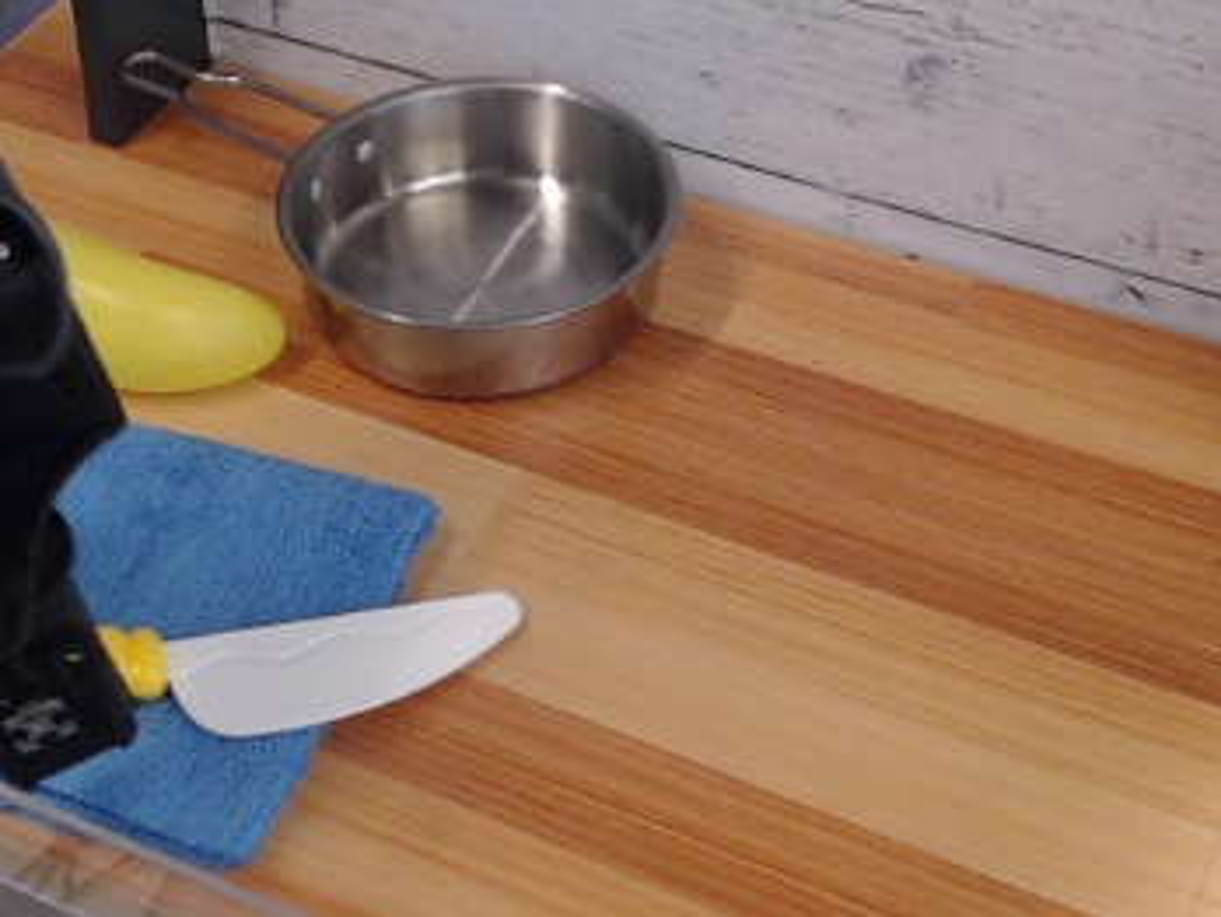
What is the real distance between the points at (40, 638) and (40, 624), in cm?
0.3
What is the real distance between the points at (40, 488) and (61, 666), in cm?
3.2
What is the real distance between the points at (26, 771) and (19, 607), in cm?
4.4
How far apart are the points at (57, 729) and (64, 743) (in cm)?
0.5
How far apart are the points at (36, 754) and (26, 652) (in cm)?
4.3
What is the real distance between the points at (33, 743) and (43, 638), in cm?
4.2
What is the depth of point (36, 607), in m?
0.373
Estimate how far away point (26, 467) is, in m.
0.373
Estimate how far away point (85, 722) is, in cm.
40.5
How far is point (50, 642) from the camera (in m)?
0.371
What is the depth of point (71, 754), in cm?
41.0
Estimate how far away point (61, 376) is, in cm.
36.5
